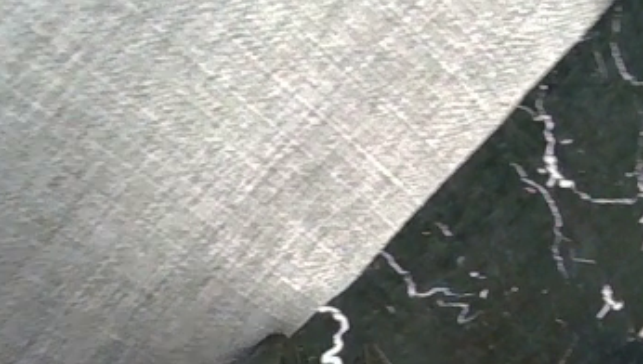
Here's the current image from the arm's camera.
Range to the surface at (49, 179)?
0.117 m.
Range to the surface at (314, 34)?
0.131 m.
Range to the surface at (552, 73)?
0.172 m.
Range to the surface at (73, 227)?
0.122 m.
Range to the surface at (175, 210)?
0.131 m.
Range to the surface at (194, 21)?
0.119 m.
